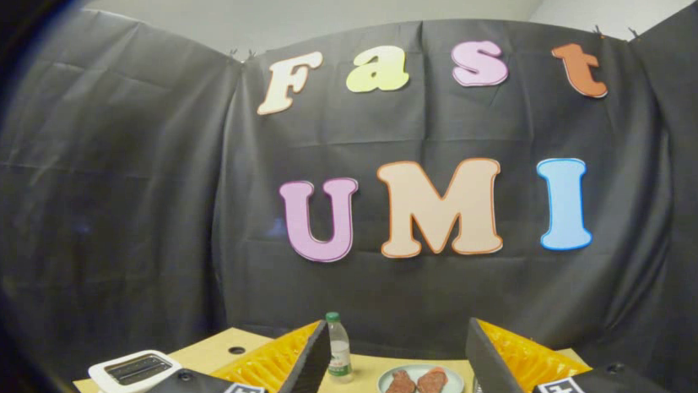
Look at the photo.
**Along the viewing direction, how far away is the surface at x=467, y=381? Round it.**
49cm.

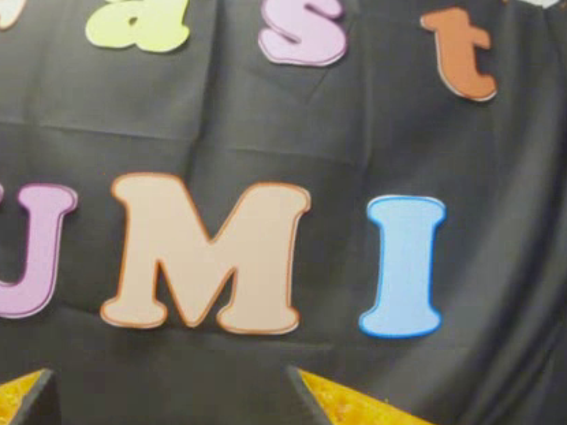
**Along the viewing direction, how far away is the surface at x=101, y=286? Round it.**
77cm.

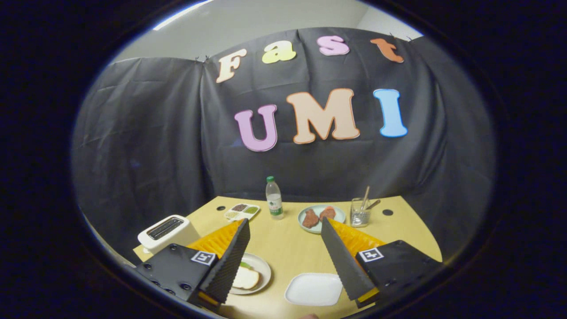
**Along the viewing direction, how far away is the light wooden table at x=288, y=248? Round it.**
43cm.

